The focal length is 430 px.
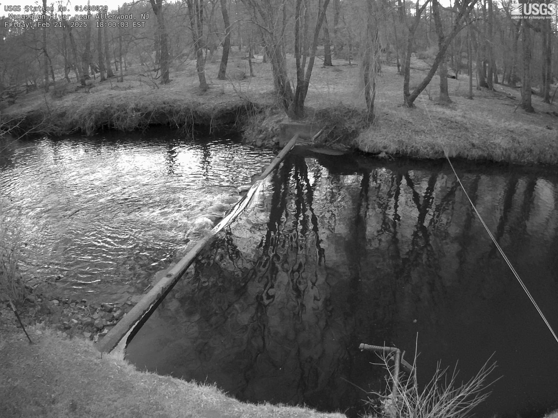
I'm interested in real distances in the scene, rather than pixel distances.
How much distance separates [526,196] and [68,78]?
2552 cm

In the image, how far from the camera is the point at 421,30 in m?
31.0

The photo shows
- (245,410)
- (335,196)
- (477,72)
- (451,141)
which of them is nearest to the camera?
(245,410)

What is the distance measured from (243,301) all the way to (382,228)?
4030 millimetres

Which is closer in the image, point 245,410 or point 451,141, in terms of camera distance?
point 245,410

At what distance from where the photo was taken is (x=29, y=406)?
3.85 metres

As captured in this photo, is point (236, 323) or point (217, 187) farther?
point (217, 187)

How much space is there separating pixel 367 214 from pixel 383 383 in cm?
542

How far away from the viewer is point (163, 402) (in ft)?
13.5

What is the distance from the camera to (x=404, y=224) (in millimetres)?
9492

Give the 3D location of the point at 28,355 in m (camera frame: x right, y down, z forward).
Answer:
(-2.67, 1.57, 4.56)

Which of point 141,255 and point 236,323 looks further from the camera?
point 141,255

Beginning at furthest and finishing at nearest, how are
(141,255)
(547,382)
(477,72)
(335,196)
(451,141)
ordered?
(477,72) → (451,141) → (335,196) → (141,255) → (547,382)

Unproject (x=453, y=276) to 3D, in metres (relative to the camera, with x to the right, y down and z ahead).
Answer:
(3.00, 1.16, 7.36)

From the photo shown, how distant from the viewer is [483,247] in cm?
841

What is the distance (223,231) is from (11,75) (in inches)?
620

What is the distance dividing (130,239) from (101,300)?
2163mm

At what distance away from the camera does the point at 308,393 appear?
193 inches

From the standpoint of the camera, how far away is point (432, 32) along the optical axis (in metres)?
31.3

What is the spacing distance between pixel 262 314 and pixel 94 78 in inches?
1013

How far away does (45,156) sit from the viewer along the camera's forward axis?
49.1ft

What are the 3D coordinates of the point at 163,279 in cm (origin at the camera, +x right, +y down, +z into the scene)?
(-187, 113, 691)

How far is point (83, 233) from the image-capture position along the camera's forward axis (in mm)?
8719
